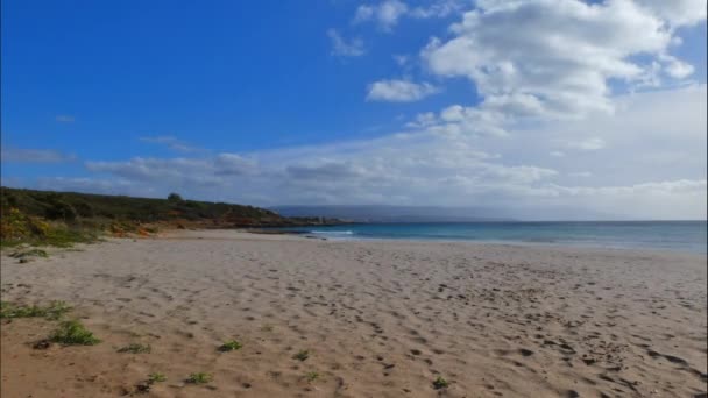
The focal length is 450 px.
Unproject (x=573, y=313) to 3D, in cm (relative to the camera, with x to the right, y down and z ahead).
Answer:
(418, 218, 848)

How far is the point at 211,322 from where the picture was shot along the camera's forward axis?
6.90 metres

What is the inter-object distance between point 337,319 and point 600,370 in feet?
12.4

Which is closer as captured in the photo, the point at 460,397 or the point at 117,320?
the point at 460,397

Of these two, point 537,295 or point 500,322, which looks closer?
point 500,322

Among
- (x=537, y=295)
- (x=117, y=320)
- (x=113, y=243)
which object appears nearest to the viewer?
(x=117, y=320)

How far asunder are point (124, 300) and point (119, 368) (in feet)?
11.6

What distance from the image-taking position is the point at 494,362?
5.59 metres

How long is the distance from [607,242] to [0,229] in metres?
38.5

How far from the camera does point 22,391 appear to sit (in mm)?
4363

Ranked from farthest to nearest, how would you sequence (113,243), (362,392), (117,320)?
1. (113,243)
2. (117,320)
3. (362,392)

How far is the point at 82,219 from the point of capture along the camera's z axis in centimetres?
2800

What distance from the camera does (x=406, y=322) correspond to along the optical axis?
7.30 m

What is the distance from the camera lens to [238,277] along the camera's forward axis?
11109mm

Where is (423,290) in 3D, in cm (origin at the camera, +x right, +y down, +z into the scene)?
(159, 210, 1023)

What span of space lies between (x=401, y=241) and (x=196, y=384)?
28476 mm

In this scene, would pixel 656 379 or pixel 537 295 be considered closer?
pixel 656 379

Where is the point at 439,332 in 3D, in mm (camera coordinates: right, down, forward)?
(1308, 2037, 6805)

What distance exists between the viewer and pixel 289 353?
5.61m

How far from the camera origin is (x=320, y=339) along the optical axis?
6.25 metres

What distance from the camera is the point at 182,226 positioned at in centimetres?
4816

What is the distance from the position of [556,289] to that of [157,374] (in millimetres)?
9641

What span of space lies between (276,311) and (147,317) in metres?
2.05
